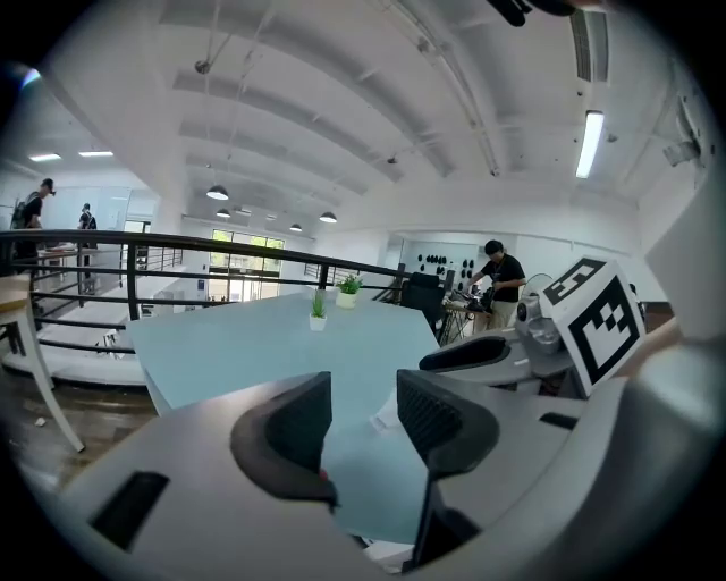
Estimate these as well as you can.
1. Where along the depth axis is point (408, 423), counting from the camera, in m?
It's 0.08 meters away.
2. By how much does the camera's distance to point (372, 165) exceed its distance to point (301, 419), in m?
Looks like 3.64 meters.
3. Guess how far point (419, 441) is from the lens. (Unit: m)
That's 0.07 meters.
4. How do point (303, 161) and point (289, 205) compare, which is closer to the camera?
Should be point (303, 161).
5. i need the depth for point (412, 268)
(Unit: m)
That's 6.02 meters.
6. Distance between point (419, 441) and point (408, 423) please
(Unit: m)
Somewhere around 0.01 meters.
